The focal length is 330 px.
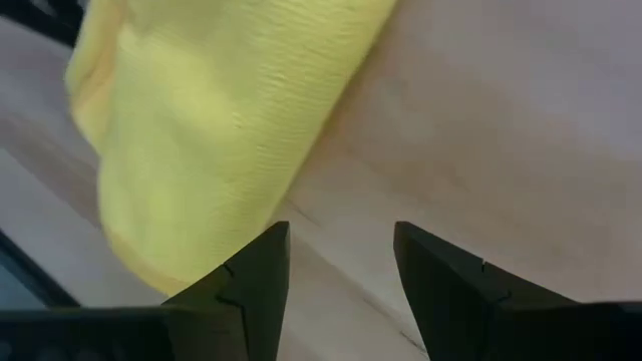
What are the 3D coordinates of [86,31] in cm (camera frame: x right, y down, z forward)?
(-9.5, -6.1, 13.2)

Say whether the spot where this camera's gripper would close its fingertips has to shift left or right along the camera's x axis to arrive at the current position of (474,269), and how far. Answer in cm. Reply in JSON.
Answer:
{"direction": "right", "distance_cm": 2.4}

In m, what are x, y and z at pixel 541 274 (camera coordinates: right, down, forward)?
(0.077, 0.033, 0.112)

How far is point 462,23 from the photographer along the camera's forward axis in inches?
4.07

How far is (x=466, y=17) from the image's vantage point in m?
0.103

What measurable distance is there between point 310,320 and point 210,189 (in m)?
0.078

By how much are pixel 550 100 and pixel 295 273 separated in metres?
0.116

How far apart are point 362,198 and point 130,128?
0.095 meters

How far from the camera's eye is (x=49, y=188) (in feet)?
0.653

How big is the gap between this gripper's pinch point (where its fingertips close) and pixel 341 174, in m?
0.029

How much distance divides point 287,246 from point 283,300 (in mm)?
16

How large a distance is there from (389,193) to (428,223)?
0.018m

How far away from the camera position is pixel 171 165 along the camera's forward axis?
0.124 m

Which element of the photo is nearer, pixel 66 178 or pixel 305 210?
pixel 305 210

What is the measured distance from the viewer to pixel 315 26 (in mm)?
100

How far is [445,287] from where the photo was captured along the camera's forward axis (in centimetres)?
7.4

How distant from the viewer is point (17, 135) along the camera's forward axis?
0.199m

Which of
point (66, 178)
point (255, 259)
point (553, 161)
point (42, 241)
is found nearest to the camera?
point (255, 259)

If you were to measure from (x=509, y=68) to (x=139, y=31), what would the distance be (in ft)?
0.431

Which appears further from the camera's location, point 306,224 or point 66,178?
point 66,178

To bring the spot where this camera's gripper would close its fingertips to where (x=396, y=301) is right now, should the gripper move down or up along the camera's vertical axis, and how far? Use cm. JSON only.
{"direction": "down", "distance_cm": 3.2}

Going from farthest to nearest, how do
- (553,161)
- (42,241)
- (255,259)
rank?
(42,241) → (553,161) → (255,259)

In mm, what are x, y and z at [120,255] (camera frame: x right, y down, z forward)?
(-86, 33, 141)

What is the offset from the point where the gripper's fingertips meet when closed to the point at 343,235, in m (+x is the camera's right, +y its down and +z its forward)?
(-0.001, 0.004, 0.026)

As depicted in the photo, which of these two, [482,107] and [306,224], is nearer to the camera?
[482,107]

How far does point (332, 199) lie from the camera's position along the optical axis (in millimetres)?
133

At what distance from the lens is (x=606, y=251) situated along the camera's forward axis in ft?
0.342
